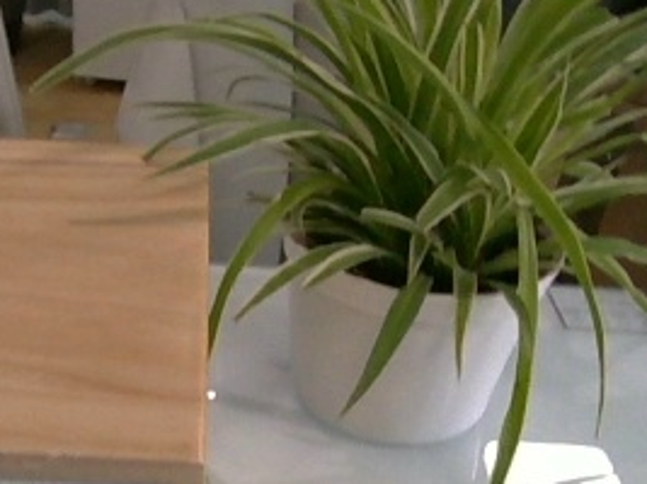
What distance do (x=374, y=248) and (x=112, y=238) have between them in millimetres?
189

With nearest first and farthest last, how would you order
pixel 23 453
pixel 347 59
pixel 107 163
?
pixel 23 453 < pixel 107 163 < pixel 347 59

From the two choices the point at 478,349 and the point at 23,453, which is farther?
the point at 478,349

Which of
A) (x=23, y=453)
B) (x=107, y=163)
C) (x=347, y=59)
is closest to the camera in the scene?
(x=23, y=453)

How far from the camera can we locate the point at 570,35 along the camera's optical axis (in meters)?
0.582

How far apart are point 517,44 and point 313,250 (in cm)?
15.7

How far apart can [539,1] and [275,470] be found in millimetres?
324

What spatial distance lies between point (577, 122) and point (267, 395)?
278mm

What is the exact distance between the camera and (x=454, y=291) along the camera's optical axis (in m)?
0.595

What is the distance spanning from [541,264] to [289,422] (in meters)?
0.201

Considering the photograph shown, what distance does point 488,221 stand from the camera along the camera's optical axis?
0.621 meters

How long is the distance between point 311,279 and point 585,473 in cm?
28.5

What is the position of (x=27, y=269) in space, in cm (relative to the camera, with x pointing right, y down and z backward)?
(-12.6, 1.1, -40.4)

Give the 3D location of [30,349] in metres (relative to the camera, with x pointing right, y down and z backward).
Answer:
(-0.110, 0.040, -0.351)

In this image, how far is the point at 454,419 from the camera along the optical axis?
2.162 ft

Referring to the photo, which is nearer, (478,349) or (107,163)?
(107,163)

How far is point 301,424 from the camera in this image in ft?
2.242

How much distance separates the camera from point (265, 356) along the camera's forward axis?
0.756 m

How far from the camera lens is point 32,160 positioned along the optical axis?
1.662ft

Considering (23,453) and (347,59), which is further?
(347,59)

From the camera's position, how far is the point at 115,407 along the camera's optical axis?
32.5 centimetres

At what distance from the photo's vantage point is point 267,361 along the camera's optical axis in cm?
75.3

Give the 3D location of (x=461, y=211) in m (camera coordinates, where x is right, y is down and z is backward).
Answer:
(0.083, -0.017, -0.621)
